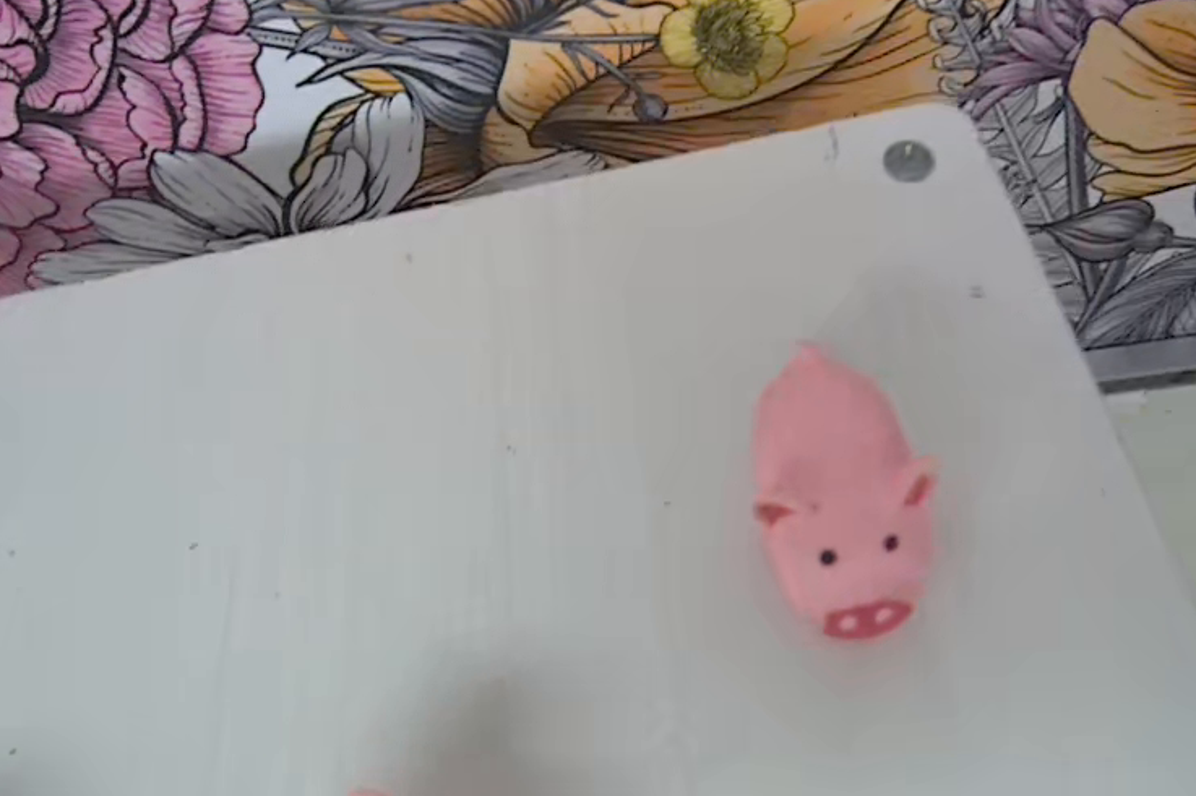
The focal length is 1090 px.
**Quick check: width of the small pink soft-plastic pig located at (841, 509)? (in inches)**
1.2 in

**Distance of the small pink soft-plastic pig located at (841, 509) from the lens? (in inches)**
7.5 in

